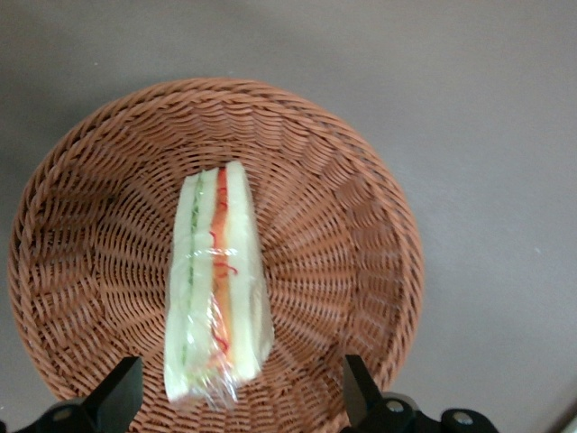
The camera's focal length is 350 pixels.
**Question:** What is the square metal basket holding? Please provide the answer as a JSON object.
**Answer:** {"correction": "The basket is round and woven from brown strands, not square and metal.", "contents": "a wrapped sandwich"}

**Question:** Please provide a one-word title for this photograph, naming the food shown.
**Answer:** Sandwich

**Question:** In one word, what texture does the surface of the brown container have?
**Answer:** Woven

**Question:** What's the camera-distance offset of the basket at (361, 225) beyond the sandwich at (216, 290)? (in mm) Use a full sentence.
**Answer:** With the sandwich at (216, 290) set to zero depth, the basket at (361, 225) sits at 73 mm.

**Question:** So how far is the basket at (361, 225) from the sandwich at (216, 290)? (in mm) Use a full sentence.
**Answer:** Measured in 3D, the distance from the basket at (361, 225) to the sandwich at (216, 290) is 125 mm.

